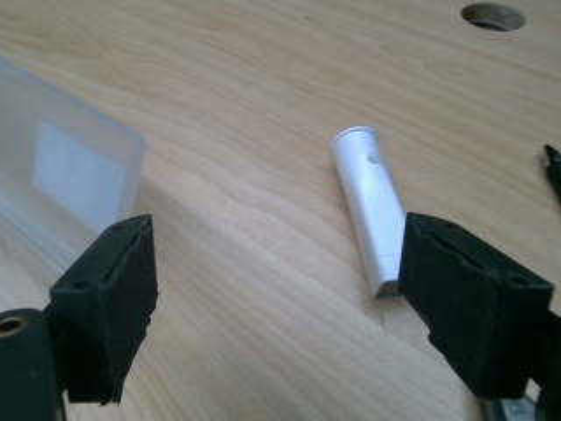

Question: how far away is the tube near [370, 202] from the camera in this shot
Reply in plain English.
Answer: About 7.3 inches from the camera.

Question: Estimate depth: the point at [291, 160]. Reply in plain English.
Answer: The depth is 9.0 inches.

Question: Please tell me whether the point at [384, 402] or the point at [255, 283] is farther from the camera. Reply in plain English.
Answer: the point at [255, 283]

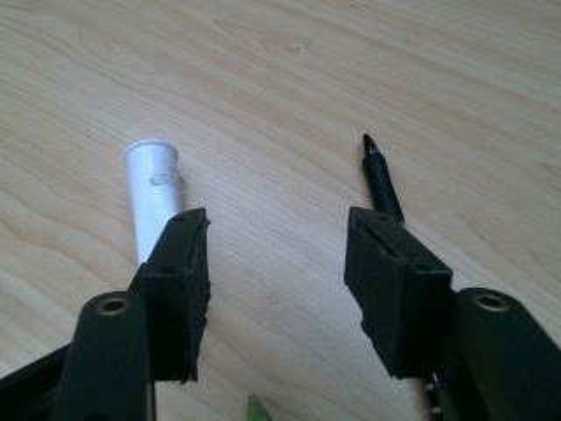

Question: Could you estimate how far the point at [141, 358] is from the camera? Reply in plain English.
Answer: Maybe 2.2 inches.

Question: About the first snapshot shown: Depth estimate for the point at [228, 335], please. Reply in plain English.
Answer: Estimated at 6.5 inches.

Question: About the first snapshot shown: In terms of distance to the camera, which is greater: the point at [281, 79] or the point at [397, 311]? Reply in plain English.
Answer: The point at [281, 79] is further away.

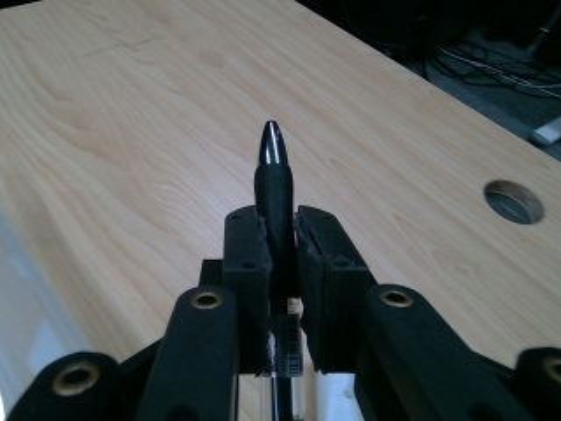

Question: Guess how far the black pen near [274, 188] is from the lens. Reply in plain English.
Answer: It's about 3.8 inches away.

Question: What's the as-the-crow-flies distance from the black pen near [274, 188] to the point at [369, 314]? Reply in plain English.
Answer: approx 1.6 inches

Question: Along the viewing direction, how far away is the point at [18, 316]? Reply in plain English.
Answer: Close to 8.8 inches.

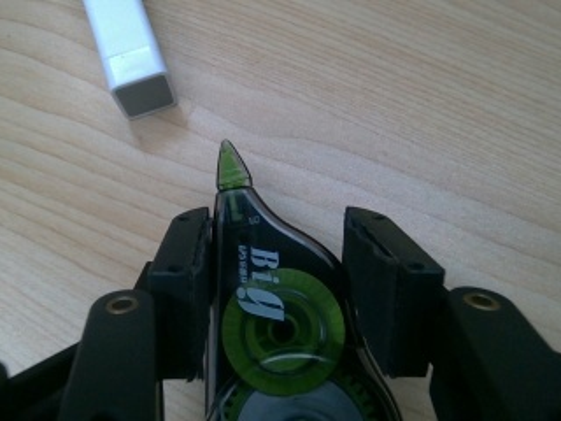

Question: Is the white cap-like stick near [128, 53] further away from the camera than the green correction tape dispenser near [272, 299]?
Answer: yes

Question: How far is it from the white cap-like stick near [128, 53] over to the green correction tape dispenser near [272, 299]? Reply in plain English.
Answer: Somewhere around 3.6 inches.

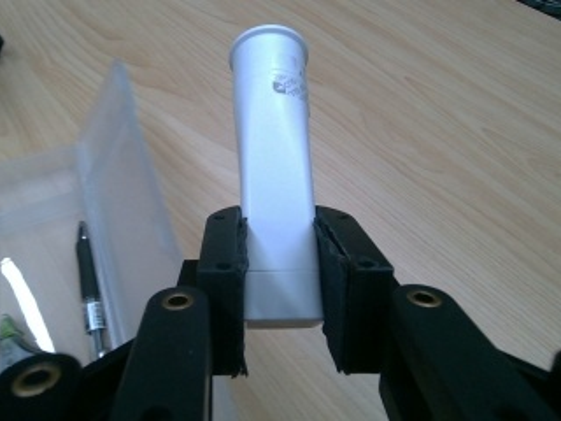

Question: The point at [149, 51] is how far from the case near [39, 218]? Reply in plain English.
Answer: Somewhere around 7.2 inches.

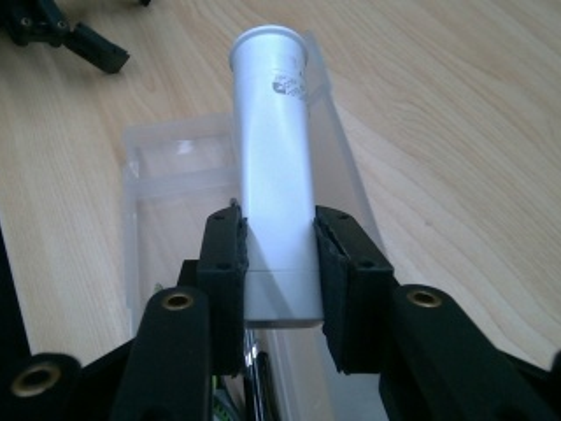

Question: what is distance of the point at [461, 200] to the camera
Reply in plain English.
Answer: About 9.6 inches.

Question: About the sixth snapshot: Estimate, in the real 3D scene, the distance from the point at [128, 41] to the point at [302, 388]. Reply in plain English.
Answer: Straight line: 11.3 inches.

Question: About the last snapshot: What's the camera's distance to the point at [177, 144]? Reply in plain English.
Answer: The depth is 10.0 inches.

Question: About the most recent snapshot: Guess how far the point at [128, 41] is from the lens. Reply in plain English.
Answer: 11.8 inches or so.

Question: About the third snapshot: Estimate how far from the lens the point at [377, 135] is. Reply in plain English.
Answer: The point at [377, 135] sits about 14.7 inches away.

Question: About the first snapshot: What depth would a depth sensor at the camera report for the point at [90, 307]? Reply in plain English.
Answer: Its depth is about 2.5 inches.

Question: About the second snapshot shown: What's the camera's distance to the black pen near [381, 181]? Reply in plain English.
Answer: About 7.5 inches.

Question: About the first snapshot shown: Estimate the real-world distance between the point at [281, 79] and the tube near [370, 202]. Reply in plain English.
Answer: Approximately 5.4 inches.

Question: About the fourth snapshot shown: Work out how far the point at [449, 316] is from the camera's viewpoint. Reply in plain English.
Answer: The depth is 2.7 inches.

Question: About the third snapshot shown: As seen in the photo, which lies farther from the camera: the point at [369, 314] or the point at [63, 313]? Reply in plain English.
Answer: Probably the point at [63, 313].

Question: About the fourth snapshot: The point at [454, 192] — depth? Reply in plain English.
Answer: The camera is 5.3 inches from the point at [454, 192].

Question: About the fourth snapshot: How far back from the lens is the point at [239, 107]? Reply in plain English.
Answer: Somewhere near 5.5 inches.

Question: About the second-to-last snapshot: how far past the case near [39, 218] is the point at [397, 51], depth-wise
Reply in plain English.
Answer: About 4.7 inches further away.

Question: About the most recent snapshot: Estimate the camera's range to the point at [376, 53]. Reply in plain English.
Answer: I'd estimate 11.8 inches.

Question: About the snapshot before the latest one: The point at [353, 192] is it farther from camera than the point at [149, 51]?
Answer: no

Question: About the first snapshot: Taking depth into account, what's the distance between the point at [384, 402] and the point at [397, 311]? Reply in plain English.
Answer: About 1.5 inches, straight-line.

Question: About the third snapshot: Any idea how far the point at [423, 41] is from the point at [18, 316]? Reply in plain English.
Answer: Estimated: 69.0 inches.

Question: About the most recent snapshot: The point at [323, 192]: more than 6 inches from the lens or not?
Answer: yes

